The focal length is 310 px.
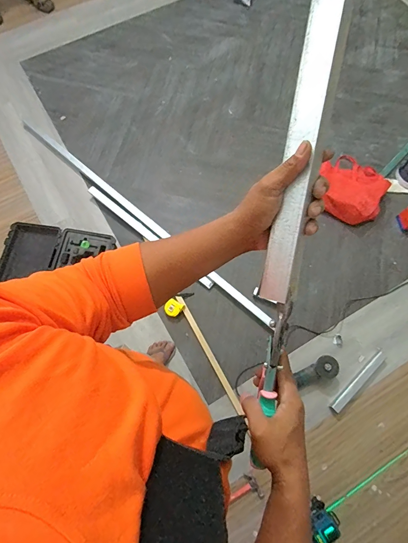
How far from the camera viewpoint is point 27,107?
1805mm

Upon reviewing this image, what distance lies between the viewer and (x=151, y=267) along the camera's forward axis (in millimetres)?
411

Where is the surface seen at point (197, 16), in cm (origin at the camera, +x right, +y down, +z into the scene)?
(-4.2, -161.2, 202.8)

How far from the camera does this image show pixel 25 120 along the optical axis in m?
1.77

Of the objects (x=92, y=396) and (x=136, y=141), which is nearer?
(x=92, y=396)

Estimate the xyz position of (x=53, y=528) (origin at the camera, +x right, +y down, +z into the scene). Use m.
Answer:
(-0.081, 0.138, 0.162)

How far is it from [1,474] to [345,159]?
1970mm

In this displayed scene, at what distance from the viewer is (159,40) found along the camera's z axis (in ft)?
6.41

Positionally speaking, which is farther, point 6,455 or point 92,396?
point 92,396

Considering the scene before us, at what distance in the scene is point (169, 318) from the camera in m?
1.45

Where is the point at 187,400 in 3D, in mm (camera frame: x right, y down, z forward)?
(-22, 170, 405)

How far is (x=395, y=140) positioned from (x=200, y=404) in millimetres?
1923

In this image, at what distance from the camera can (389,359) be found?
138.6 centimetres

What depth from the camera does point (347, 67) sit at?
190.7 cm

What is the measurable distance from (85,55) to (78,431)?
2.33m

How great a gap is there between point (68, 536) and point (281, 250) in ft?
1.09

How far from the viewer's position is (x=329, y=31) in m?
0.35

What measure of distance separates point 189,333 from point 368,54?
1985 millimetres

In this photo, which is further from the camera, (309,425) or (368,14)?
(368,14)

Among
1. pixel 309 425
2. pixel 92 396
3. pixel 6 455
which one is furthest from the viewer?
pixel 309 425

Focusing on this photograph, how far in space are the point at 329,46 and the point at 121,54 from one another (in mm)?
2017

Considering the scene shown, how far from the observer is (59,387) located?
0.727ft

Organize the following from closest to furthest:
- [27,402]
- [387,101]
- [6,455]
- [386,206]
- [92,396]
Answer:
[6,455] < [27,402] < [92,396] < [386,206] < [387,101]
